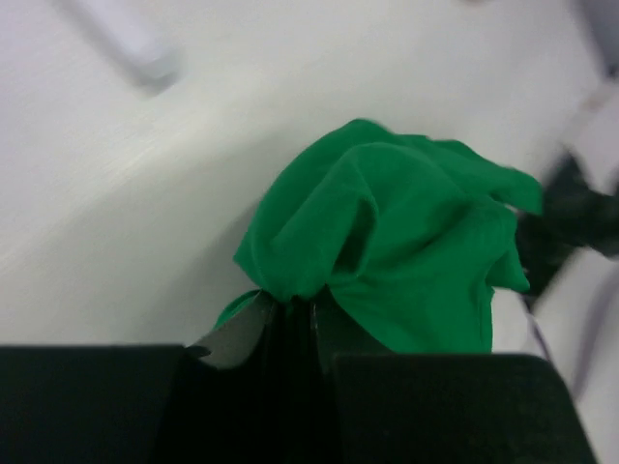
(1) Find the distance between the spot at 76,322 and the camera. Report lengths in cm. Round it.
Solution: 27 centimeters.
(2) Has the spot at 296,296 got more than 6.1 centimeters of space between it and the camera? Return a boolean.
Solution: True
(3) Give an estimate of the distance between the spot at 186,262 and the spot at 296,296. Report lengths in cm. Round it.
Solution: 21 centimeters.
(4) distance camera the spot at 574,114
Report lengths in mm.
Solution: 492 millimeters.
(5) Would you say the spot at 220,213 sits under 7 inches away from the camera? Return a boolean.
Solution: False
